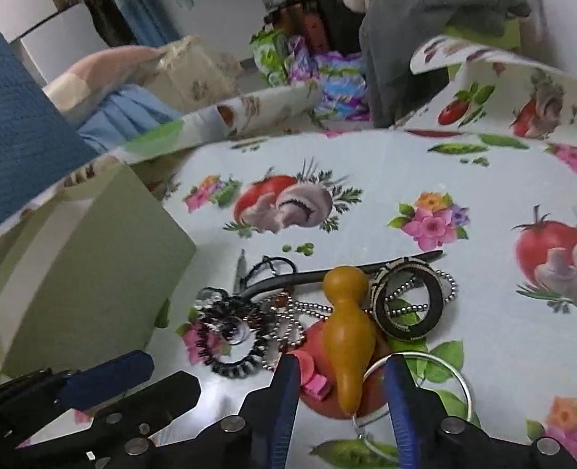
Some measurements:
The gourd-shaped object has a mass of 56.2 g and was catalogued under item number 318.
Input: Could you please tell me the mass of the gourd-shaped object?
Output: The gourd-shaped object has a mass of 56.2 g.
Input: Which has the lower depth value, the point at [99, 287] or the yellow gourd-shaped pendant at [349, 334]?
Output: yellow gourd-shaped pendant
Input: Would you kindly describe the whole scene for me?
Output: A black gripper is at the bottom of the view, in front of a cluster of small items such as a gourd-shaped object, dark rings, a beaded chain and a looped pale cord. They lie on a white tablecloth patterned with tomatoes, mushrooms, flowers and leaves, with a pale greenish box-like object at the left. Fabrics and colourful packages appear blurred in the background.
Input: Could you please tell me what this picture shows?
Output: It shows a black gripper reaching towards a small pile of assorted items, including an orange-yellow gourd-shaped object, on a tablecloth printed with vegetables and flowers.
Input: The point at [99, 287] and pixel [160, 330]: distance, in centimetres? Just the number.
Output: 6.6
